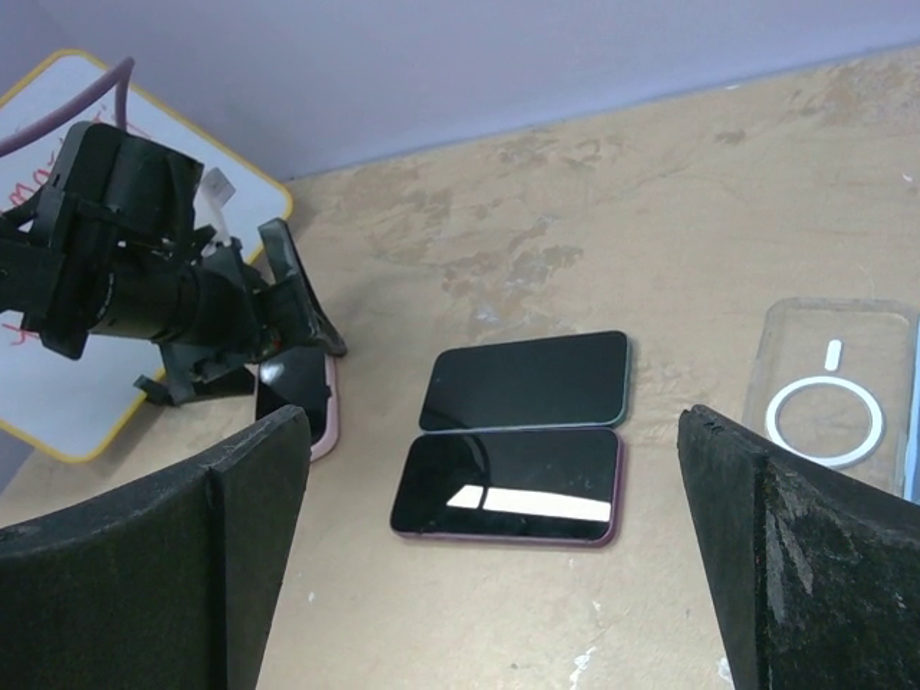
Would a 4 centimeters slot accommodate the phone at (495, 485) widthwise? (yes/no)
Answer:
no
what is distance of the phone at (495, 485) to the camera
Answer:
approximately 38.0 centimeters
